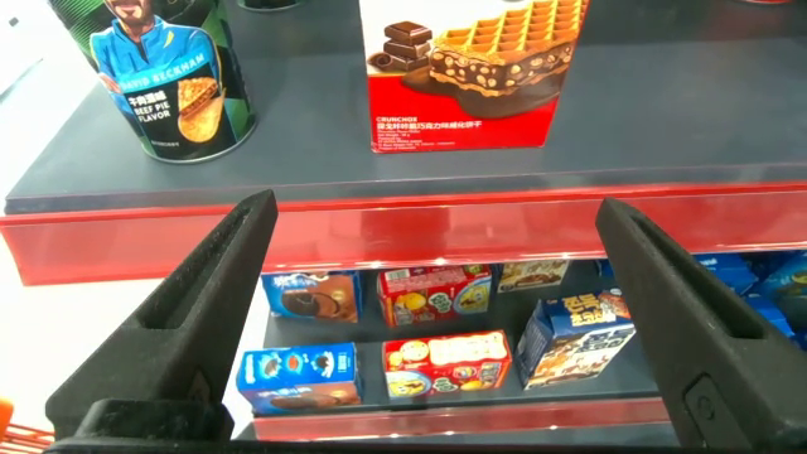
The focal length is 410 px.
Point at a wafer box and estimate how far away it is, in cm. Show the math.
Location: (469, 57)
Edge pixels: (368, 76), (565, 76)
Size in pixels = 565 - 368 = 197 px
Actual size ~ 9.2 cm
Distance = focal length * actual size / size in pixels = 410 * 9.2 / 197 = 19.1 cm
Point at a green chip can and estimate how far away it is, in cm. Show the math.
Location: (155, 43)
Edge pixels: (104, 86), (234, 52)
Size in pixels = sqrt((234 - 104)**2 + (86 - 52)**2) = 134 px
Actual size ~ 6.3 cm
Distance = focal length * actual size / size in pixels = 410 * 6.3 / 134 = 19.3 cm
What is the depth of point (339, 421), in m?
0.502
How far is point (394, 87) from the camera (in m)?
0.194
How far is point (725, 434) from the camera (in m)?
0.074
